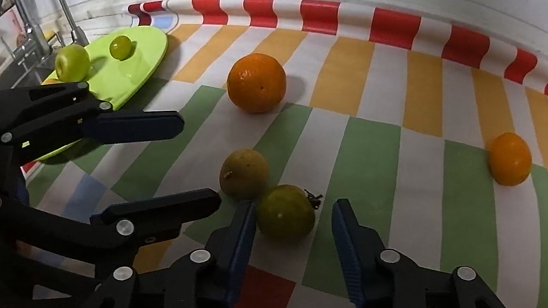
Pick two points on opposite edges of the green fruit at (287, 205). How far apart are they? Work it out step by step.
Real size ~ 2.7 cm
Endpoints: (278, 239), (294, 185)
Size in the image = sqrt((294 - 278)**2 + (239 - 185)**2) = 56 px
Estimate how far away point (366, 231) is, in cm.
9.7
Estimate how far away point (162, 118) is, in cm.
13.4
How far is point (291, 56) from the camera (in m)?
0.24
